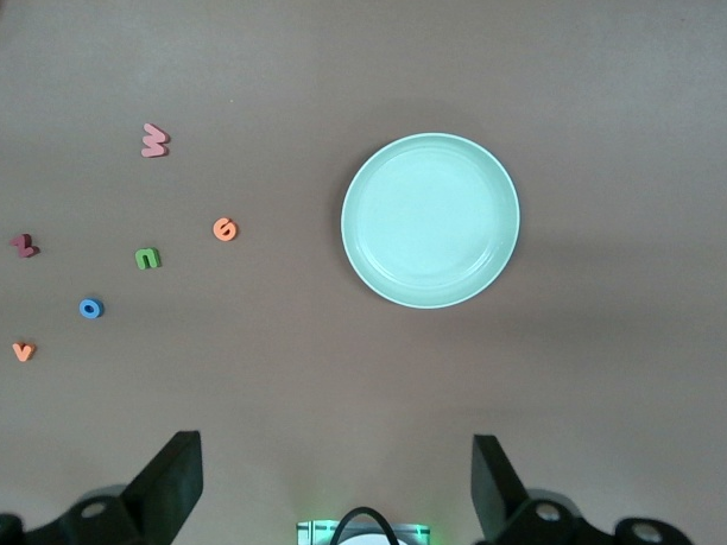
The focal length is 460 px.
Question: Is pixel [210, 420] in excess of 90 cm from the lens? Format: JSON
Answer: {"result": false}

Question: Which is the more distant of pixel [642, 534] and pixel [55, 379]? Format: JSON
Answer: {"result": "pixel [55, 379]"}

Question: Which is the more faraway one, pixel [263, 538] or the pale green plate at [431, 220]? Format: JSON
Answer: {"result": "pixel [263, 538]"}

